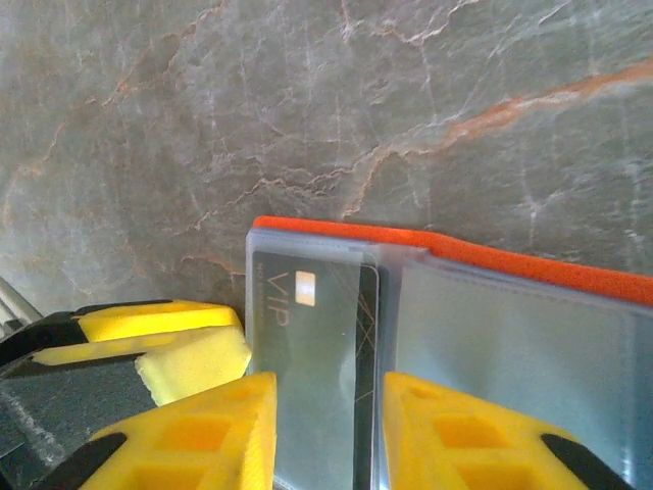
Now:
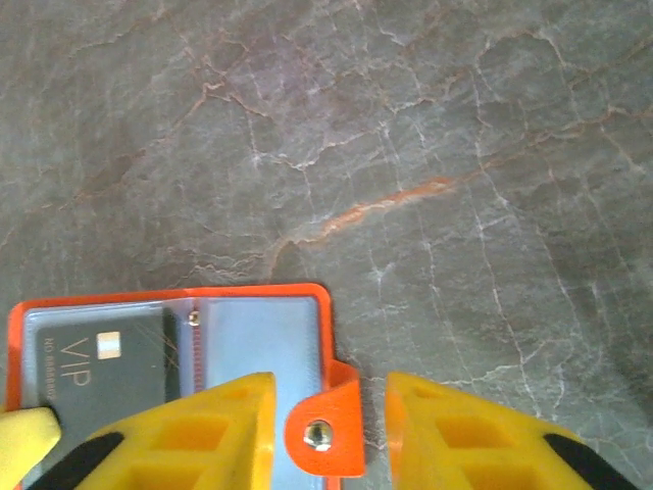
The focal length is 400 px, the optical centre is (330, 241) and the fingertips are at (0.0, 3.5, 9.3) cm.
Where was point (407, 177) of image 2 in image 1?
[612, 50]
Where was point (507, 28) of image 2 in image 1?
out of view
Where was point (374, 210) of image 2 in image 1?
[539, 108]
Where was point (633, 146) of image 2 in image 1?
out of view
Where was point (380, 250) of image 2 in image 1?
[540, 172]
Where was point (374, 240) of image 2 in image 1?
[533, 155]
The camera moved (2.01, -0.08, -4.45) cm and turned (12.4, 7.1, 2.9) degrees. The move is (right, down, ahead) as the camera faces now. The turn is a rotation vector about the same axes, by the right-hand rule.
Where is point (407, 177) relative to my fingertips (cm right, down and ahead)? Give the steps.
Match in image 1: (612, 50)
Lens distortion: small
Corrected for the turn = (612, 50) rotated by (-12.4, -7.1, -2.9) degrees = (520, 146)
Parallax in x = 520 − 407 = 113 px
Pixels from centre = 520 − 330 = 190 px
Depth = (focal length × move right − pixels from centre × move ahead) ÷ parallax = (400 × 2.01 − 190 × (-4.45)) ÷ 113 = (804 − (-845.5)) ÷ 113 = 1649.5 ÷ 113 = 14.6 cm
Right of the camera = (x − centre x) × depth ÷ focal length = (407 − 330) × 14.6 ÷ 400 = 2.8 cm
Down from the camera = (y − centre y) × depth ÷ focal length = (177 − 241) × 14.6 ÷ 400 = -2.3 cm
From the fingertips = (right, down, depth) − fingertips = (2.8, -2.3, 14.6) − (0.0, 3.5, 9.3) = (2.8, -5.8, 5.3) cm
Is that point where the fingertips would close? no
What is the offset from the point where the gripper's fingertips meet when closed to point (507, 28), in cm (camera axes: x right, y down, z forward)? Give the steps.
Match in image 1: out of view, so can't triangulate
Depth ≈ 13.0 cm
Right of the camera = (x − centre x) × depth ÷ focal length = (507 − 330) × 13.0 ÷ 400 = 5.8 cm
Down from the camera = (y − centre y) × depth ÷ focal length = (28 − 241) × 13.0 ÷ 400 = -6.9 cm
From the fingertips = (right, down, depth) − fingertips = (5.8, -6.9, 13.0) − (0.0, 3.5, 9.3) = (5.8, -10.4, 3.7) cm
Is that point where the fingertips would close? no
